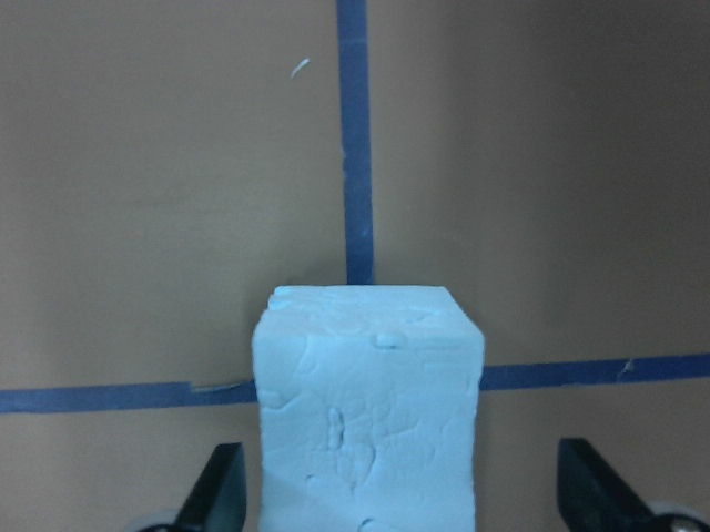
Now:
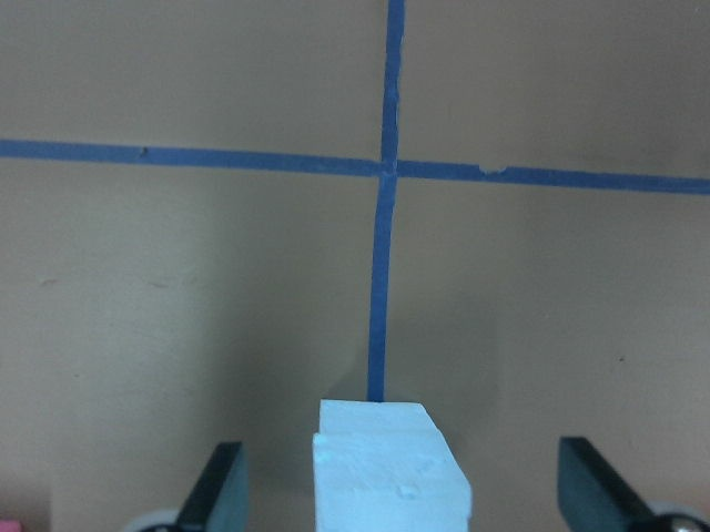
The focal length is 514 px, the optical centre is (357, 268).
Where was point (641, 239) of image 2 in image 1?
out of view
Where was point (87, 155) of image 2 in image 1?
[543, 376]
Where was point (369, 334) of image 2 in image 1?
out of view
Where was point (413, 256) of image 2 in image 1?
out of view
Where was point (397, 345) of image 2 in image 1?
out of view
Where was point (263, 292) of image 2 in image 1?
out of view
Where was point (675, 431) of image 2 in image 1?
out of view
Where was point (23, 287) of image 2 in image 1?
out of view
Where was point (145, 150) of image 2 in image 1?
[626, 359]
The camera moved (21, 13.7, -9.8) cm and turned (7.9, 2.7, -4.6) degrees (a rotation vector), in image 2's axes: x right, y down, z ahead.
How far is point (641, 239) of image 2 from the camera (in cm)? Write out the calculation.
Same point in image 1: out of view, so can't triangulate
Estimated depth ~ 31.6 cm
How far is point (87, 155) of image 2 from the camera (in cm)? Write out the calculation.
Same point in image 1: (543, 376)
Lens distortion: small
Corrected for the turn = (543, 376) rotated by (-7.9, -2.7, 4.6) degrees = (511, 465)
Disparity in x = 511 - 87 = 424 px
Pixels from centre = 511 - 357 = 154 px
Depth = (focal length * move right - pixels from centre * move ahead) / disparity = (514 * 21 - 154 * (-9.8)) / 424 = (10794 - (-1509.2)) / 424 = 12303.2 / 424 = 29.0 cm
